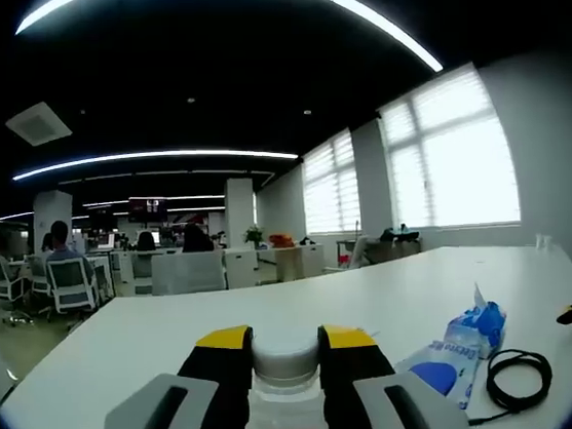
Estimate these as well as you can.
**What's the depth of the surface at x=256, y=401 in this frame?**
About 21 cm from the camera.

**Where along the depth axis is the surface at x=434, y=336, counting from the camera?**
Somewhere near 31 cm.

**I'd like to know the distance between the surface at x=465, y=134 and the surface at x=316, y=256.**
Close to 279 cm.

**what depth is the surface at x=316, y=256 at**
Somewhere near 342 cm.

